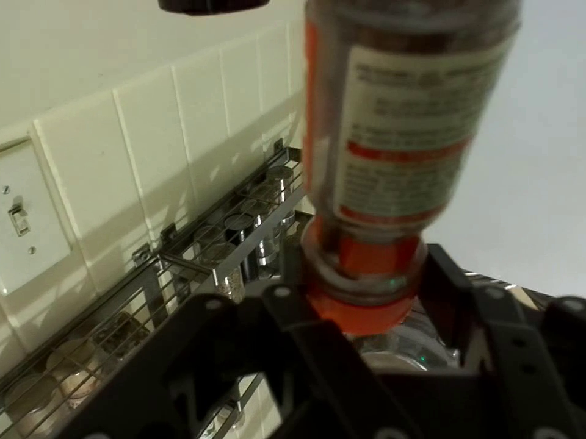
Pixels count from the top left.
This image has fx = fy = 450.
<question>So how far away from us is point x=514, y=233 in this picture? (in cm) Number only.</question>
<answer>78.7</answer>
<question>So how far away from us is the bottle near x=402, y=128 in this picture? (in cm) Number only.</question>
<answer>9.9</answer>
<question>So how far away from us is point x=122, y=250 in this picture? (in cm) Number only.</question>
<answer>47.2</answer>
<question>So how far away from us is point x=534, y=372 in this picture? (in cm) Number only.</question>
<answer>8.8</answer>
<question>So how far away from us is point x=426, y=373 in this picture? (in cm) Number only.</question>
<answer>9.7</answer>
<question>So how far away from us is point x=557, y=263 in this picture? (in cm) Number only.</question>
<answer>77.3</answer>
